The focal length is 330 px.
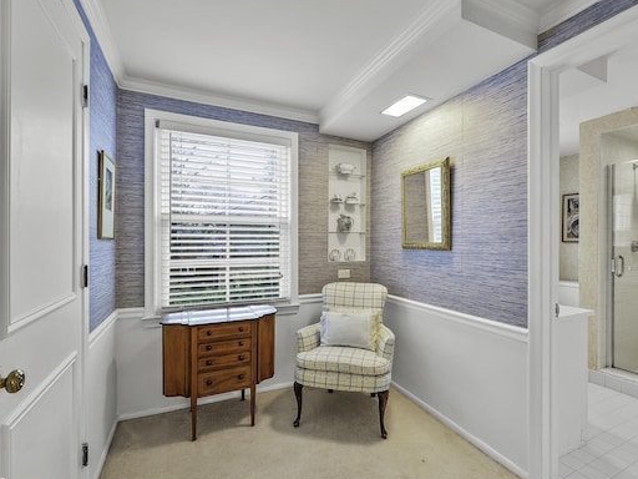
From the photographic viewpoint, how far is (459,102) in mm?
2286

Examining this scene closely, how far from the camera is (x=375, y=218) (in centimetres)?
332

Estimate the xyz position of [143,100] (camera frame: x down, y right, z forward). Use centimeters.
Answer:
(-105, -131, 261)

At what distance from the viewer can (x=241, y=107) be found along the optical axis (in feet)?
9.47

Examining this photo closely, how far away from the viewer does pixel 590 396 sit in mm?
2734

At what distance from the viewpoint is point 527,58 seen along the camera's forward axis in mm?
1793

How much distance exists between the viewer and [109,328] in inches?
89.3

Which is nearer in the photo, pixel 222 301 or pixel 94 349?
pixel 94 349

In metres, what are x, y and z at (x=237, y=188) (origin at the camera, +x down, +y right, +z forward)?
(-0.43, -0.69, 2.91)

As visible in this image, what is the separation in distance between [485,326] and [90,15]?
279 centimetres

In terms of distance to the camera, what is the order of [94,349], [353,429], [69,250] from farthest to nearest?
1. [353,429]
2. [94,349]
3. [69,250]

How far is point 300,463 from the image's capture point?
6.50 feet

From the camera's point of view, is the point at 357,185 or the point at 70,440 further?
the point at 357,185

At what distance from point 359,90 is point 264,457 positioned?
2540 millimetres

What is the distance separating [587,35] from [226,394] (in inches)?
132

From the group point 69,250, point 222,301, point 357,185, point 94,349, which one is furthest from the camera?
point 357,185

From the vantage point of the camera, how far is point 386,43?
2.01 m

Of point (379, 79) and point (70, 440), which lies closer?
point (70, 440)

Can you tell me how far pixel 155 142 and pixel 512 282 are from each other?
2695 millimetres

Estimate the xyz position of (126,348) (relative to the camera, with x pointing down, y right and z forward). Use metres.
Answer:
(0.81, -1.41, 2.54)

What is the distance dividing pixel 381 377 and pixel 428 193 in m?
1.42

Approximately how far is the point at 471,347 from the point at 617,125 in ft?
8.14

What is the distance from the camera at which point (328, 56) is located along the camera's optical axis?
86.7 inches
